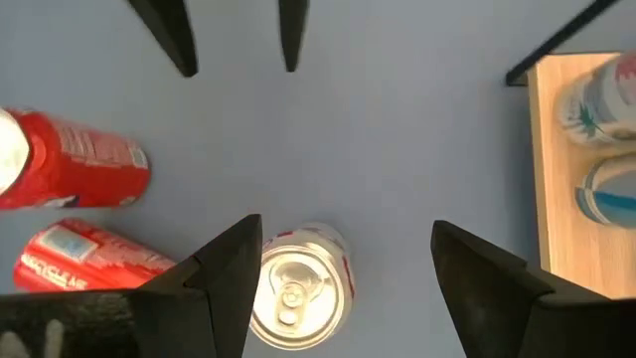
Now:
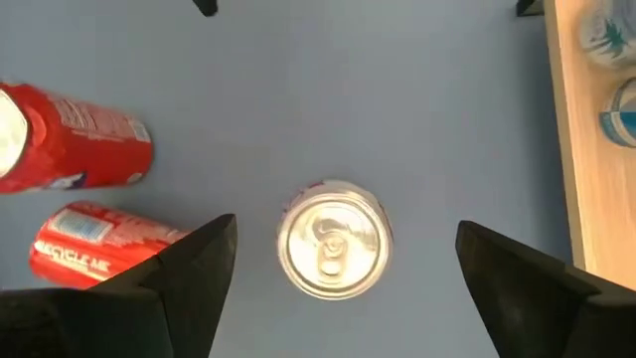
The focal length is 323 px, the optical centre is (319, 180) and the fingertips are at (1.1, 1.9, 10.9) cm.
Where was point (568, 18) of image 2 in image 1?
[549, 96]
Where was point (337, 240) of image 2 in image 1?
[296, 291]
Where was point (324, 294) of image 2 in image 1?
[278, 343]
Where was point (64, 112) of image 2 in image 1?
[66, 139]
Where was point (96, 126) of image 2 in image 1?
[95, 153]
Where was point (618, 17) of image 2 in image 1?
[590, 103]
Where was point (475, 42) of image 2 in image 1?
[465, 105]
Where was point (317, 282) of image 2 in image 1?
[273, 330]
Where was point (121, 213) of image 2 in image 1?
[108, 234]
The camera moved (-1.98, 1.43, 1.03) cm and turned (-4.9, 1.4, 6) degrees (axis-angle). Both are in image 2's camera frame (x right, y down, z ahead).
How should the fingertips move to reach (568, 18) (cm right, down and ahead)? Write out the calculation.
Same point in image 1: (549, 96)
Lens distortion: small
Corrected for the turn = (549, 96) rotated by (4.9, -1.4, -6) degrees = (532, 44)
Parallax in x = 532 - 568 = -36 px
Pixels from centre = 532 - 319 = 213 px
Depth = (focal length * move right - pixels from centre * move ahead) / parallax = (323 * (-1.98) - 213 * 1.03) / (-36) = (-639.54 - 219.39) / (-36) = -858.93 / (-36) = 23.9 cm
Right of the camera ≈ 18.8 cm
Down from the camera ≈ -12.2 cm
Offset = (right, down, depth) - fingertips = (18.8, -12.2, 23.9) - (1.1, 1.9, 10.9) = (17.7, -14.1, 13.0) cm
Between the fingers? no
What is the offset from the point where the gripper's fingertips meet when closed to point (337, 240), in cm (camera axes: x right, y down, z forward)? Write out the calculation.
Same point in image 1: (296, 291)
Lens distortion: small
Corrected for the turn = (296, 291) rotated by (4.9, -1.4, -6) degrees = (299, 263)
Parallax in x = 299 - 337 = -38 px
Pixels from centre = 299 - 319 = -20 px
Depth = (focal length * move right - pixels from centre * move ahead) / parallax = (323 * (-1.98) - (-20) * 1.03) / (-38) = (-639.54 - (-20.6)) / (-38) = -618.94 / (-38) = 16.3 cm
Right of the camera = (x - centre x) * depth / focal length = (337 - 319) * 16.3 / 323 = 0.9 cm
Down from the camera = (y - centre y) * depth / focal length = (240 - 180) * 16.3 / 323 = 3.0 cm
Offset = (right, down, depth) - fingertips = (0.9, 3.0, 16.3) - (1.1, 1.9, 10.9) = (-0.2, 1.1, 5.4) cm
Between the fingers? no
